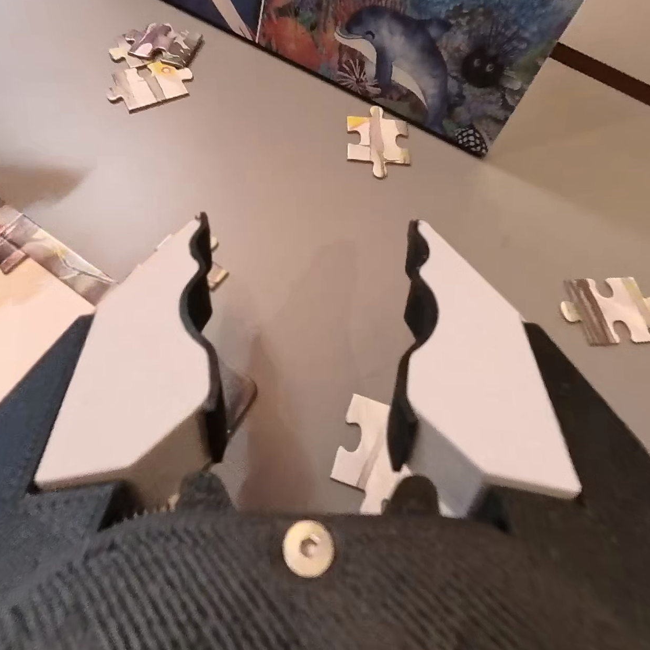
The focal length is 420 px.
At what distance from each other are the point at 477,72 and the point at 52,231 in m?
0.214

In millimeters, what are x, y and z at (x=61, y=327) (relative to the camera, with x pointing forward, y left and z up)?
(170, 107, 0)

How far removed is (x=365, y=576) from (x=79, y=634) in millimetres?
30

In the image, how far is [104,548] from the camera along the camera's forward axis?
0.054m

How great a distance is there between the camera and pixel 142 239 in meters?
0.185

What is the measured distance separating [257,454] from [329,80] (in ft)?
0.671

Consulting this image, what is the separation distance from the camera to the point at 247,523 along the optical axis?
0.057m

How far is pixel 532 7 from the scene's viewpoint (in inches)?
6.46

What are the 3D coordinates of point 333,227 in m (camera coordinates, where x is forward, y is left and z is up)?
(0.198, -0.004, 0.048)

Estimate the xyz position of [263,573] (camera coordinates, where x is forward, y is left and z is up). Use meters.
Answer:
(0.053, 0.007, -0.027)

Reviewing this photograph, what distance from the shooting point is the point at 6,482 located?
63 mm

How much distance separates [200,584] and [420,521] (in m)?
0.027

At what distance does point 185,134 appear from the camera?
20.7 centimetres

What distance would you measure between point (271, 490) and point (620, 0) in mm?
403

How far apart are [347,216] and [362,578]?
0.556 ft

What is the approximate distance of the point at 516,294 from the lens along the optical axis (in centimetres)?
19.7

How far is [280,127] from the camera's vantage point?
215mm

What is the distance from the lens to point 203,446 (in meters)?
0.075
